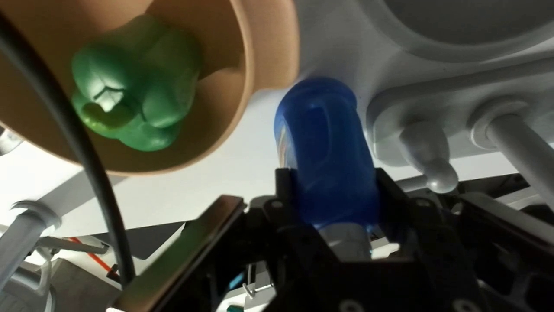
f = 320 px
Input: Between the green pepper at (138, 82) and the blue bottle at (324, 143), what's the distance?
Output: Approx. 8.6 cm
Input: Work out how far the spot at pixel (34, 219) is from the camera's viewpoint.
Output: Approx. 29.2 cm
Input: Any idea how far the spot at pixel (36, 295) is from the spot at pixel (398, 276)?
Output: Approx. 165.9 cm
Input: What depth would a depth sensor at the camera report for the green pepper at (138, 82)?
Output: Approx. 11.9 cm
